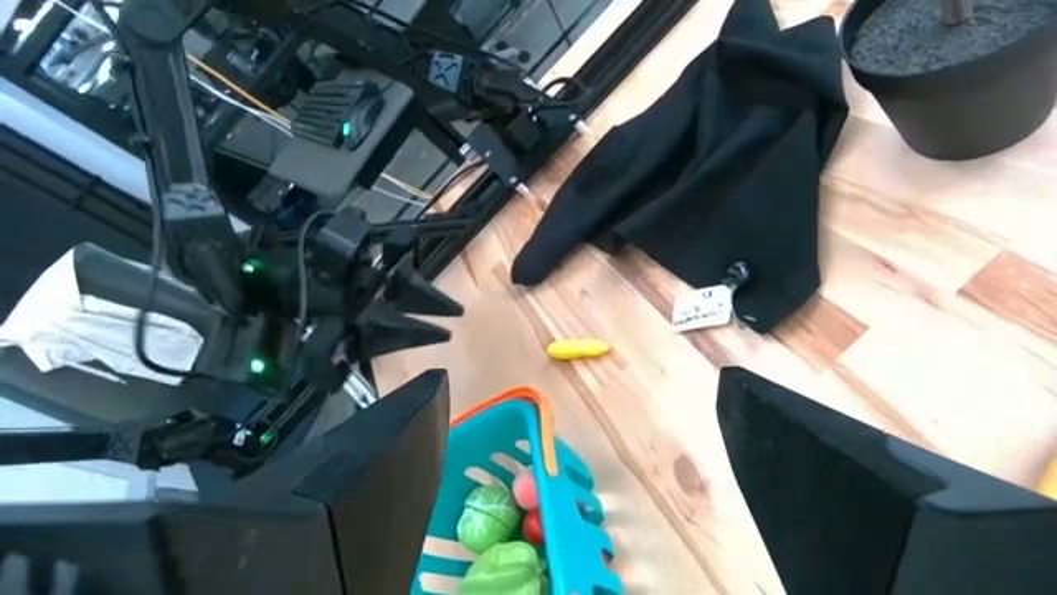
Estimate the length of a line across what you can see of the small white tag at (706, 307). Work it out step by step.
Actual size ~ 4.8 cm
Endpoints: (672, 313), (731, 303)
Size in the image = sqrt((731 - 672)**2 + (313 - 303)**2) = 60 px
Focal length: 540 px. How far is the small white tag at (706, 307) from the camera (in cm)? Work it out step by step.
Depth = focal length * actual size / size in the image = 540 * 4.8 / 60 = 43.2 cm
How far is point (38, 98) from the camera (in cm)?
314.9
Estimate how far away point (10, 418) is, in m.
1.436
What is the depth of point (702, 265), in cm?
44.8
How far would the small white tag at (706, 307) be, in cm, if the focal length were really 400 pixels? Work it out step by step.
Depth = focal length * actual size / size in the image = 400 * 4.8 / 60 = 32.0 cm
